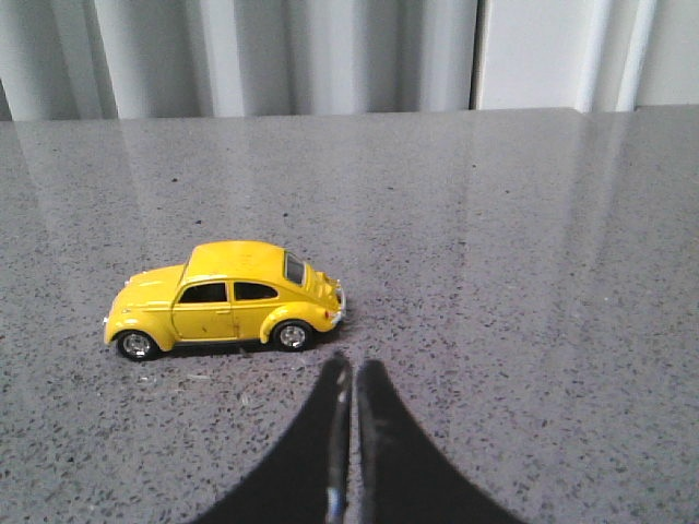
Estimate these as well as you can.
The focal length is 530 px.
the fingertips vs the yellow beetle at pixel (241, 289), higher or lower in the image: lower
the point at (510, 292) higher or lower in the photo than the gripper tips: higher
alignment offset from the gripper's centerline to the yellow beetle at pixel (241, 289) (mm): left by 48, down by 28
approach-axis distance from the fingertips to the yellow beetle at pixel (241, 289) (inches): 4.5
